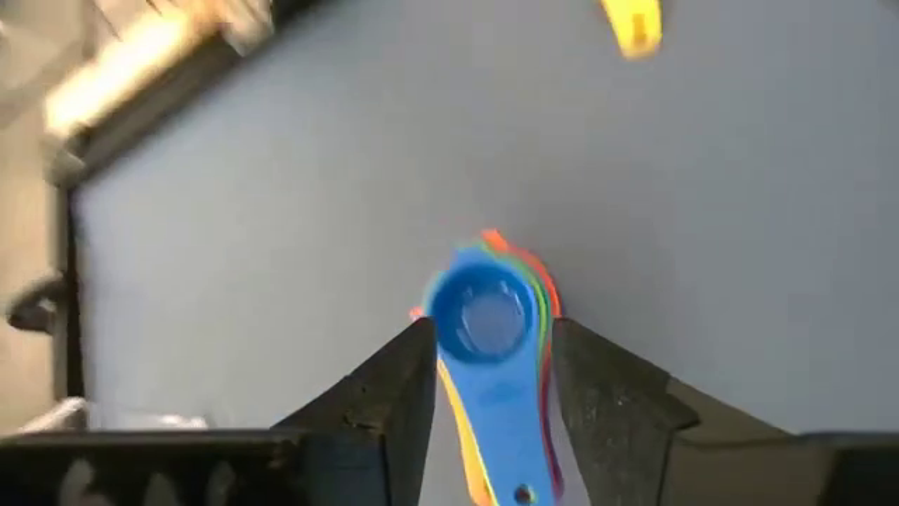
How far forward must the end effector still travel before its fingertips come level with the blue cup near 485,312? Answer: 13.9cm
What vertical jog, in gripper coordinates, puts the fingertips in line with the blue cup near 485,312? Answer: down 6.4cm
